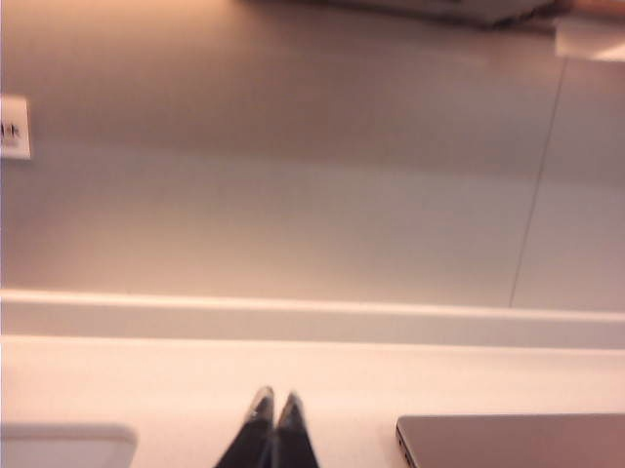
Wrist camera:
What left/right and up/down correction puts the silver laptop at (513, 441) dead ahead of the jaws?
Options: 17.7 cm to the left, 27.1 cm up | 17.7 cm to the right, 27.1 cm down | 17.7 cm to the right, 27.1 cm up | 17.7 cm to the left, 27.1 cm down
17.7 cm to the right, 27.1 cm down
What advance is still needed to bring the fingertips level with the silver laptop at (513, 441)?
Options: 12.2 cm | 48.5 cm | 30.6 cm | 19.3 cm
19.3 cm
